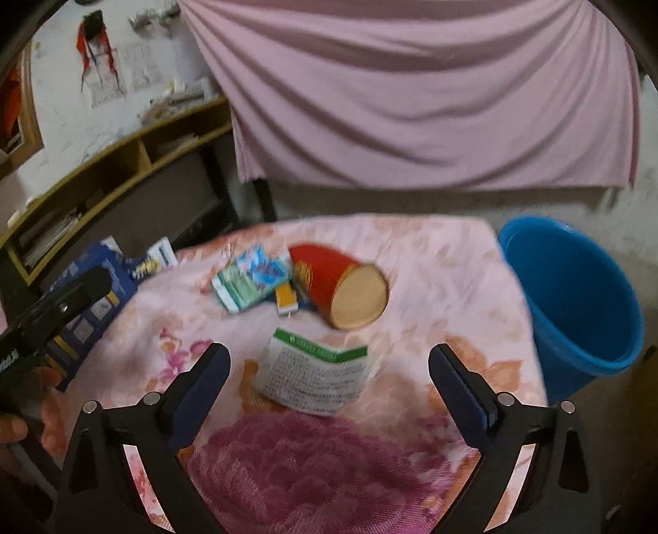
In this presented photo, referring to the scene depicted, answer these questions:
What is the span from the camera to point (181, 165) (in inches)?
41.48

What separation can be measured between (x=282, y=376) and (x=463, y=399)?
10.3 centimetres

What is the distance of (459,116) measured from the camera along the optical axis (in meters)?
0.655

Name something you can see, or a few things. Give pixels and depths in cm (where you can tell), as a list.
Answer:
- pink floral cloth (432,262): 21.6 cm
- blue bucket (576,295)
- red paper cup (337,288): 16.5 cm
- white-and-green packet (316,375): 14.2 cm
- blue-green packet (251,279): 21.4 cm

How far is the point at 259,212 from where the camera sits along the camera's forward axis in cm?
136.1

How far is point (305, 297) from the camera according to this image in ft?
0.674

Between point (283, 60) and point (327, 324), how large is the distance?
96.6cm

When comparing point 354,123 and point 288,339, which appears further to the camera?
point 354,123

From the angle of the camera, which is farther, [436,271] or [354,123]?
[354,123]

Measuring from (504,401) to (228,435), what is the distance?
0.141 m

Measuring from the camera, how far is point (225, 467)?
0.334ft

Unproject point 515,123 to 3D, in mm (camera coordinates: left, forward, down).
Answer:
(-652, 568, -519)

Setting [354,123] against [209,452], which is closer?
[209,452]

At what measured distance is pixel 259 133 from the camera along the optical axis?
882 mm

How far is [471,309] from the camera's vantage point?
0.167 metres

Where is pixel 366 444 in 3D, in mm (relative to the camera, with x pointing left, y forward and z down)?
(-21, 108, 88)

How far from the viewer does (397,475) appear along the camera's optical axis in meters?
0.093

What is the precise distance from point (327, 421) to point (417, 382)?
0.190 feet
